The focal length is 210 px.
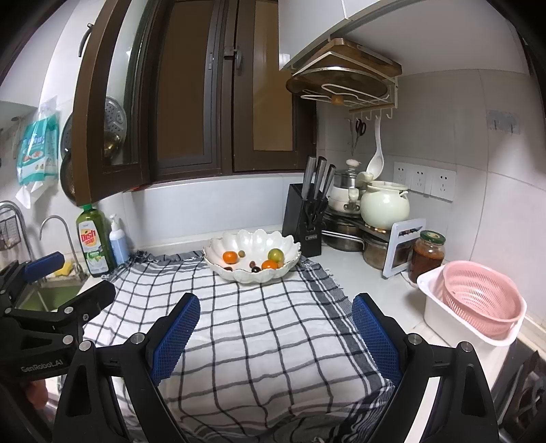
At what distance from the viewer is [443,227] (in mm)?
502

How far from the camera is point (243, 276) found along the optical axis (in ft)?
1.628

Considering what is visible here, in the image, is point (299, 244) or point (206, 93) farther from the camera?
point (206, 93)

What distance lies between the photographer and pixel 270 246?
71.0 cm

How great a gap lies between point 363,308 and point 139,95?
0.785 m

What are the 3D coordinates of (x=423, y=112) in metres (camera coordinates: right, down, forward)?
(0.480, -0.400, 0.474)

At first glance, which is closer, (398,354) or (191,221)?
(398,354)

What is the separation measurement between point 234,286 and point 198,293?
98 mm

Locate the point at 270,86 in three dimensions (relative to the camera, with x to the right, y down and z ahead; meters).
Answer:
(-0.025, -0.602, 0.701)

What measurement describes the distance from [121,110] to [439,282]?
1.026m

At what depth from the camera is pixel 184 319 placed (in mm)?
90

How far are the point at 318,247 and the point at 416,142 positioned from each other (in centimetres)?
50.1

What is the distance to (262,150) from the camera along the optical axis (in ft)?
2.562

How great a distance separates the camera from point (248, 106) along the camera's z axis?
0.686m

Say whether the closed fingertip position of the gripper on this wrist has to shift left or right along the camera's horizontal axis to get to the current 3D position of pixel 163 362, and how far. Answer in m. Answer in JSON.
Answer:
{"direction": "left", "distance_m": 0.048}

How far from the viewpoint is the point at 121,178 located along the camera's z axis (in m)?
0.449

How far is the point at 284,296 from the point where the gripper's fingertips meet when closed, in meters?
0.387

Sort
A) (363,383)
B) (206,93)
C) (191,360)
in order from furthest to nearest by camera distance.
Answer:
(206,93) → (191,360) → (363,383)

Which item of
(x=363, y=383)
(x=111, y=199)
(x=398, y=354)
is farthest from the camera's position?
(x=111, y=199)

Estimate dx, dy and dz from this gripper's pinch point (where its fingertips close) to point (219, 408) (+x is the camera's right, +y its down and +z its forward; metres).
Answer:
(-0.085, 0.219, 0.094)

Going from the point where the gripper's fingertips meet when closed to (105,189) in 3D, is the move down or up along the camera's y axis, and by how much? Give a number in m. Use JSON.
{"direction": "up", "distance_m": 0.145}

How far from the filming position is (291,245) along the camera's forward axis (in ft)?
2.158

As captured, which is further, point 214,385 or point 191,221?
point 191,221

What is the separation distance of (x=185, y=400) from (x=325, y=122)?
0.950 meters

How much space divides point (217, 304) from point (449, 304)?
1.689 ft

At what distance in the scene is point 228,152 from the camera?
2.390 feet

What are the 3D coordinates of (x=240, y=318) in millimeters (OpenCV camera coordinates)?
(-77, 179, 423)
